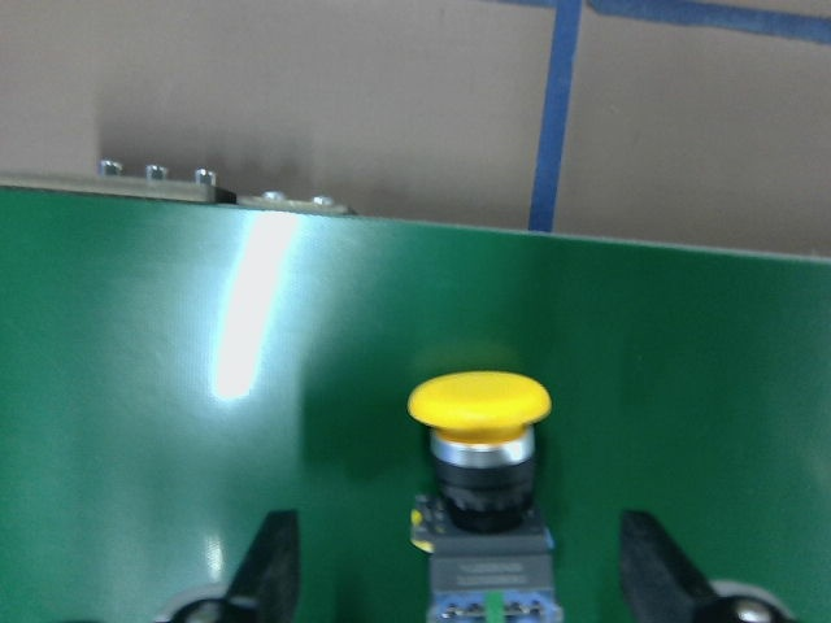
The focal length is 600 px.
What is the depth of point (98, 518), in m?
0.19
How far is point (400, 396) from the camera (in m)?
0.19
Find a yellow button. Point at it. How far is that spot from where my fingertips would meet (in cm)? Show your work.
Where the fingertips would meet: pixel (465, 529), depth: about 16.0 cm
Yellow button: pixel (474, 408), depth: about 17.3 cm
Forward = object depth - fingertip depth = 17.3 - 16.0 = 1.3 cm
Right of the fingertips: about 0.4 cm
Down from the fingertips: about -3.0 cm
Distance = sqrt(forward^2 + right^2 + down^2) = sqrt(1.3^2 + 0.4^2 + (-3.0)^2) = 3.3 cm
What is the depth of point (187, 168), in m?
0.24
